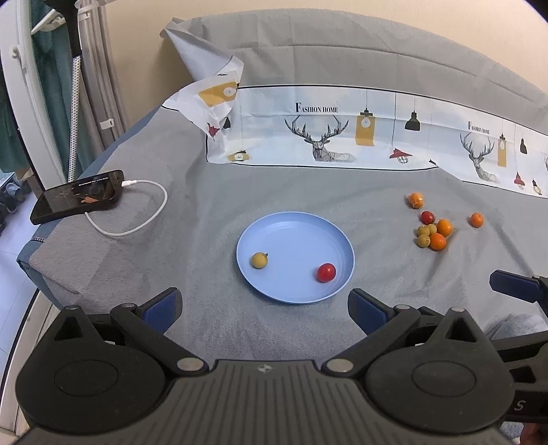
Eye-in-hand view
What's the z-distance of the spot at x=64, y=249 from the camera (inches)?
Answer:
The distance between the lens and the spot at x=64, y=249 is 9in.
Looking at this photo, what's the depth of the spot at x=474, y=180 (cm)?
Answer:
The spot at x=474, y=180 has a depth from the camera of 63cm.
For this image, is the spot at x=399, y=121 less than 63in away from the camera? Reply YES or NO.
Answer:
YES
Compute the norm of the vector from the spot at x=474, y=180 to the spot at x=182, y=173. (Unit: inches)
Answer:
The estimated distance from the spot at x=182, y=173 to the spot at x=474, y=180 is 34in.
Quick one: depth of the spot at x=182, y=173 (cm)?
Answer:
Measured from the camera, the spot at x=182, y=173 is 45cm away.
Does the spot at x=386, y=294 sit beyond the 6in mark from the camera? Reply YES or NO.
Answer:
YES
